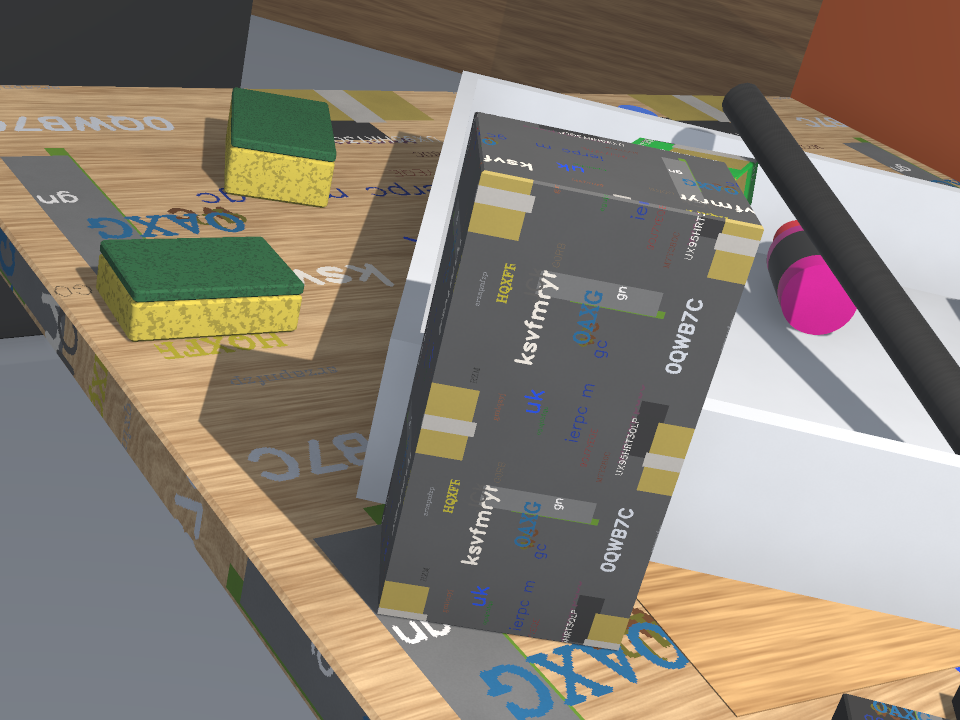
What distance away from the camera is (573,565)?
1.562 feet

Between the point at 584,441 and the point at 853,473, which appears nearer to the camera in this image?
the point at 584,441

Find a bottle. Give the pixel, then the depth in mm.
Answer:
(806, 283), 782 mm

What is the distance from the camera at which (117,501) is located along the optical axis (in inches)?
72.25

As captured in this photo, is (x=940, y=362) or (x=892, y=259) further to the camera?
(x=892, y=259)

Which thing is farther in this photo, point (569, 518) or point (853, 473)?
point (853, 473)

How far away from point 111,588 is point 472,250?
1378mm

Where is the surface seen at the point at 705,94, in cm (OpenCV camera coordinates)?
(67.4, -79.4, 398.6)

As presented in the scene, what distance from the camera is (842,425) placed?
699 mm

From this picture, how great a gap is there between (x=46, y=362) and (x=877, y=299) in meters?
1.69

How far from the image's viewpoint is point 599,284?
424mm

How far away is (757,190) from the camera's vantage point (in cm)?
88.3

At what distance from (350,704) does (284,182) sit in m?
0.42

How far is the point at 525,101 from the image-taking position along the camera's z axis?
2.837ft

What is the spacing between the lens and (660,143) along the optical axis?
0.81 meters

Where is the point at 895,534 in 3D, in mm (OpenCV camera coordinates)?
(168, 71, 539)

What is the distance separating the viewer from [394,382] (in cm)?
52.1

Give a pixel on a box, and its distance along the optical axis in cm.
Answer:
[559,380], 44.0 cm
